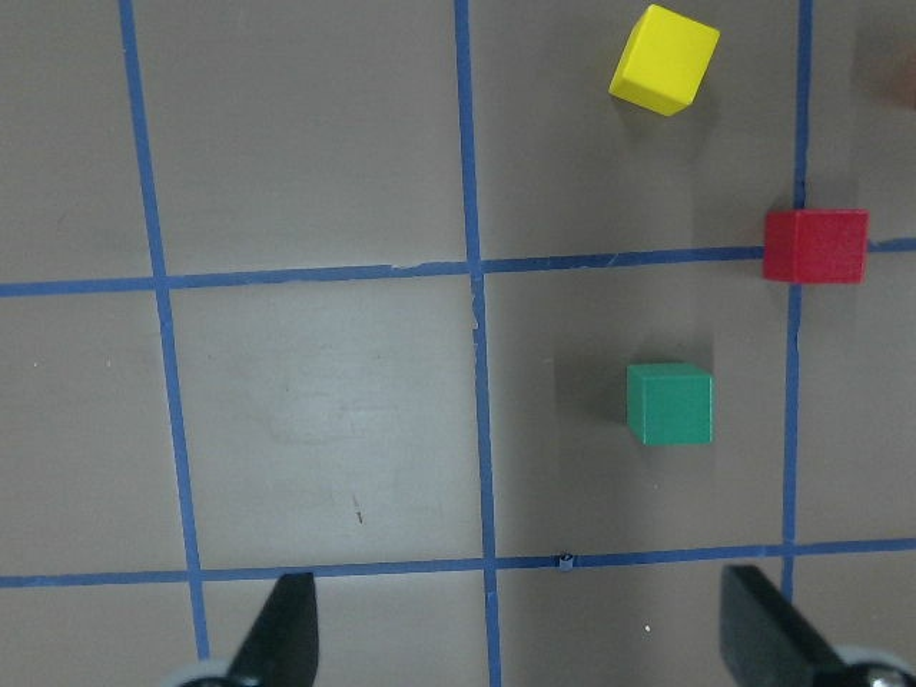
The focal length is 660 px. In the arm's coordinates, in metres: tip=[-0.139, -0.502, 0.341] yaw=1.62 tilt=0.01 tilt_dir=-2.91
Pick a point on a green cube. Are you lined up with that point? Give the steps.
Green cube: at (669, 394)
Spot straight below the gripper: (482, 373)
Error right in the image ≈ 0.129 m
Error up in the image ≈ -0.010 m
Image right, in the arm's axes = (cos(yaw), sin(yaw)) = (cos(1.62), sin(1.62)) = (-0.049, 0.999)
Image up, in the arm's axes = (-sin(yaw), cos(yaw)) = (-0.999, -0.049)
Move = error right · image right + error up · image up = 0.129 · (-0.049, 0.999) + (-0.010) · (-0.999, -0.049) = (0.004, 0.129) m
New position = tip + move = (-0.139, -0.502) + (0.004, 0.129) = (-0.135, -0.373) m
Distance to move = √(0.004² + 0.129²) = 0.129 m
Lined up (within 0.02 m)? 0.129 ≥ 0.02, so no
